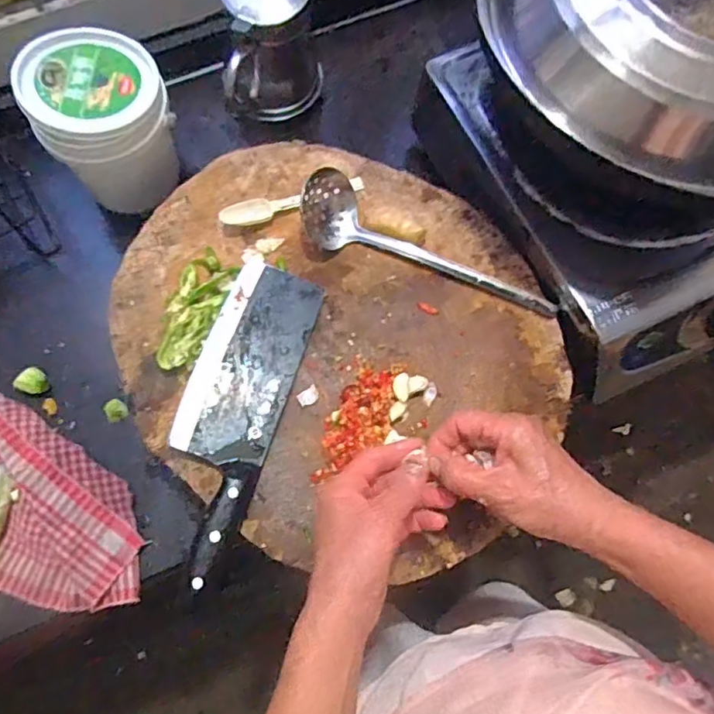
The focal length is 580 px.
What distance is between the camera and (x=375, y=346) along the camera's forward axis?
0.526 metres

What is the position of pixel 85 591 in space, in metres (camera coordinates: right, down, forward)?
(-0.245, 0.211, 0.499)

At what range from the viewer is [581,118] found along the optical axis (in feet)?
1.527

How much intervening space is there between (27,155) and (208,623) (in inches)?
40.83

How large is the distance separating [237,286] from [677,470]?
46.43 inches

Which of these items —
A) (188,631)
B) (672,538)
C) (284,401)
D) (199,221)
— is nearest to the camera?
(672,538)

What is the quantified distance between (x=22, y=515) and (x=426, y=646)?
0.384 metres

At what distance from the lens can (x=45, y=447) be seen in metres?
0.529

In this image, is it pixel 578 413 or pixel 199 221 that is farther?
pixel 578 413

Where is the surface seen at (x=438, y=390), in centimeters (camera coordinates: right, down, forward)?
(7.2, 3.0, 51.6)

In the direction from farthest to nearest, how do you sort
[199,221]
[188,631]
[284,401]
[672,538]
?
[188,631], [199,221], [284,401], [672,538]

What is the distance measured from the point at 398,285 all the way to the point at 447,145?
165 millimetres

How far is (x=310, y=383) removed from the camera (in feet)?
1.667

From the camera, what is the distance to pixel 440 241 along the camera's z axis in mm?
563

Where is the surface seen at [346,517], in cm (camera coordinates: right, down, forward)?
(-0.7, 10.5, 37.2)

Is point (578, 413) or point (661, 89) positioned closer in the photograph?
point (661, 89)

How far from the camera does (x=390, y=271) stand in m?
0.552

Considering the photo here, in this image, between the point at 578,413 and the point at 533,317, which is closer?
the point at 533,317

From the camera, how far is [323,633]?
0.333 metres

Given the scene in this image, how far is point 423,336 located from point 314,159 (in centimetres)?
20.8

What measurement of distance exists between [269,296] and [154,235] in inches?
5.22

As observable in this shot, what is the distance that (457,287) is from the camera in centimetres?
54.9

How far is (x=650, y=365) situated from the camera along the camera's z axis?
554 mm
